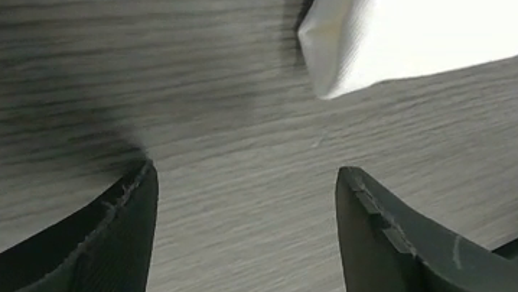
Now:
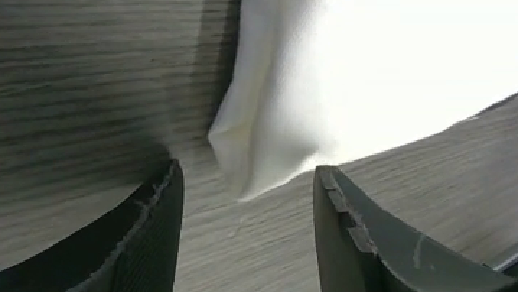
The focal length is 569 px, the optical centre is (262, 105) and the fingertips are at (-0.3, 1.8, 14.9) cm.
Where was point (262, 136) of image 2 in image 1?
[350, 37]
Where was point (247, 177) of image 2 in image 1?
[333, 78]
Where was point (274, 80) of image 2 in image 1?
out of view
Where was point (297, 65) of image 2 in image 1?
out of view
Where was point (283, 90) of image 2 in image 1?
out of view
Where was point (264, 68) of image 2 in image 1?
out of view
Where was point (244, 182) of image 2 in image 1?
[332, 84]
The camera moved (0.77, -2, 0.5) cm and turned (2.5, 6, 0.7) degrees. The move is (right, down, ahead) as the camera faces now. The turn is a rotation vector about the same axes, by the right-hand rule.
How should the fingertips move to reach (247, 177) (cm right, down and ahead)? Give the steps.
Match in image 1: (333, 78)
Lens distortion: small
Without the rotation = (333, 78) rotated by (-2.5, -6, -0.7) degrees = (273, 102)
Shift in y = 102 − 177 = -75 px
Pixels from centre = 102 − 105 = -3 px
Depth = (focal length × move down − pixels from centre × move ahead) / shift = (569 × (-2) − (-3) × 0.5) / (-75) = (-1138 − (-1.5)) / (-75) = -1136.5 / (-75) = 15.2 cm
Right of the camera = (x − centre x) × depth / focal length = (247 − 262) × 15.2 / 569 = -0.4 cm
Down from the camera = (y − centre y) × depth / focal length = (177 − 105) × 15.2 / 569 = 1.9 cm
Offset = (right, down, depth) − fingertips = (-0.4, 1.9, 15.2) − (-0.3, 1.8, 14.9) = (-0.1, 0.1, 0.3) cm
Would closing now pinch that exact spot? yes
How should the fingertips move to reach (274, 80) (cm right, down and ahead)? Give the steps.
Match in image 1: out of view, so can't triangulate
Depth by eye ≈ 13.3 cm
Right of the camera = (x − centre x) × depth / focal length = (274 − 262) × 13.3 / 569 = 0.3 cm
Down from the camera = (y − centre y) × depth / focal length = (80 − 105) × 13.3 / 569 = -0.6 cm
Offset = (right, down, depth) − fingertips = (0.3, -0.6, 13.3) − (-0.3, 1.8, 14.9) = (0.6, -2.4, -1.6) cm
Would closing now pinch that exact spot? no
